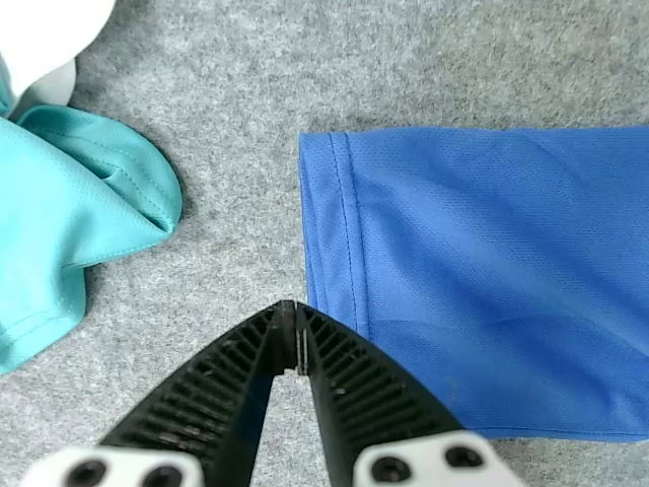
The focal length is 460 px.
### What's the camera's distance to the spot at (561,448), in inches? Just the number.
9.3

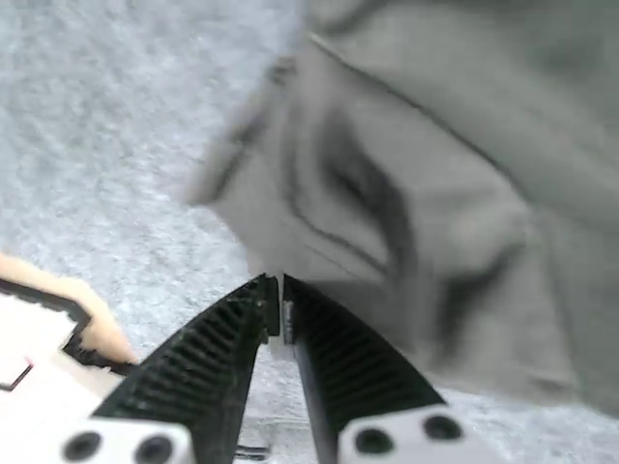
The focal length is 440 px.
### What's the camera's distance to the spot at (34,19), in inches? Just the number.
4.7

